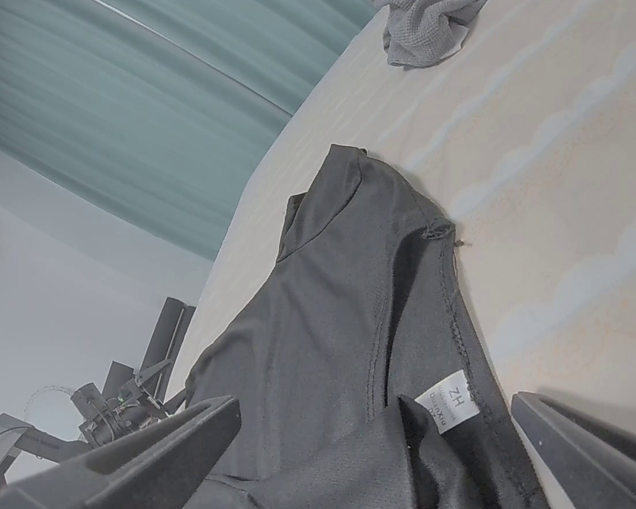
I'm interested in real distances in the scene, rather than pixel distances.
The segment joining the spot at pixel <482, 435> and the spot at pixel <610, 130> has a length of fourteen centimetres.
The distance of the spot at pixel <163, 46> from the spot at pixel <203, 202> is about one hundred sixteen centimetres.
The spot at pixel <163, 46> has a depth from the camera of one hundred thirty-eight centimetres.
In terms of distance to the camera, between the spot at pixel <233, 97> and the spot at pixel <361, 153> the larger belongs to the spot at pixel <233, 97>.
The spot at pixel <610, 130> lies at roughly eight centimetres from the camera.
